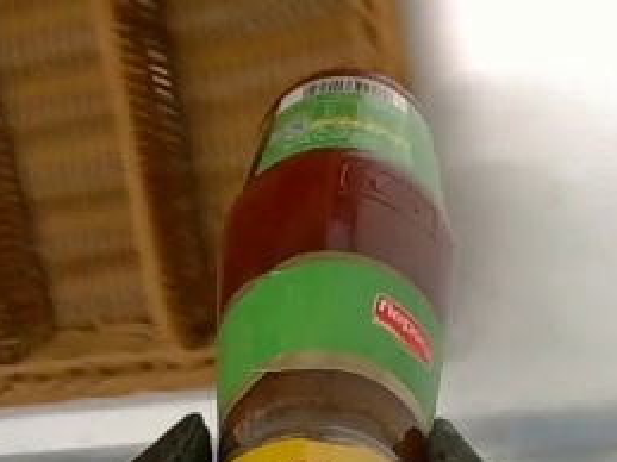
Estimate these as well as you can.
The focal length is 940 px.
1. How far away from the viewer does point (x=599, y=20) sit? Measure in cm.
36.7 cm
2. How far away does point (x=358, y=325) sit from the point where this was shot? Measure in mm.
148 mm
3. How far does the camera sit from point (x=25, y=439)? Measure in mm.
458 mm
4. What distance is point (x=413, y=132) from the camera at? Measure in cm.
20.6 cm
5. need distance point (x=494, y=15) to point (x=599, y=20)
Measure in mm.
40 mm
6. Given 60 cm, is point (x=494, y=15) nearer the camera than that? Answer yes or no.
yes
